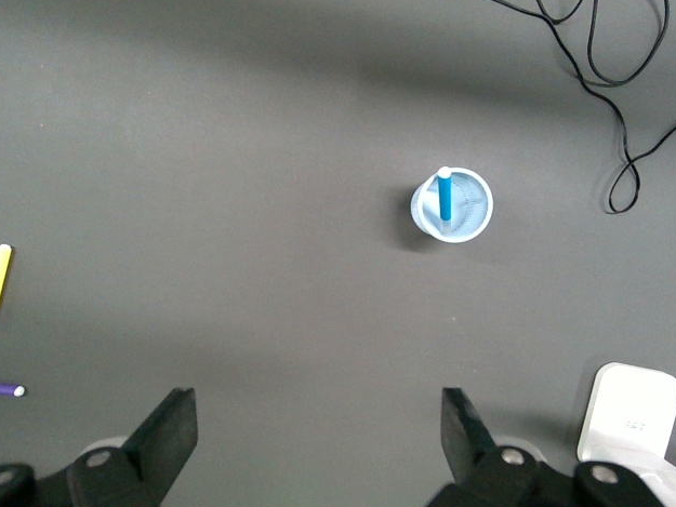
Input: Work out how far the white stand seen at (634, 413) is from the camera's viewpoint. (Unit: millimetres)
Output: 605 millimetres.
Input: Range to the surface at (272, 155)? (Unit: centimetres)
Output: 59.5 centimetres.
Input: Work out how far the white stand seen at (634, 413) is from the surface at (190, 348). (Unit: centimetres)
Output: 65.9 centimetres.
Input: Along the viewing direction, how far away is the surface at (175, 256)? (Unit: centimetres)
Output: 61.0 centimetres.
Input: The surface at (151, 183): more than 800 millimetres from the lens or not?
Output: No.
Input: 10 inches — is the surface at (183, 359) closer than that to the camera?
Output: No.
